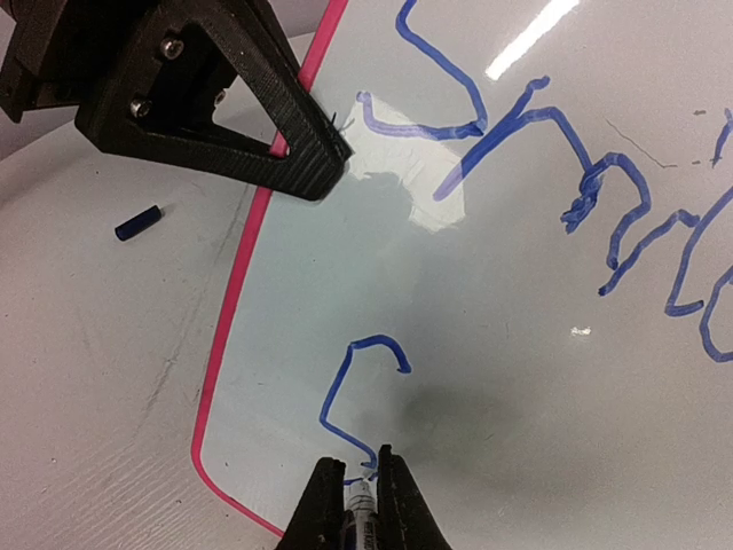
Find a blue stroke and give the pixel.

<332, 395>

Where in the image can you see a marker?

<361, 500>

I need to know if the point at <128, 134> is closer than 200 mm to the camera. (yes/no)

yes

I'm trying to tell which is farther from the camera, the point at <299, 408> or the point at <24, 394>.

point at <24, 394>

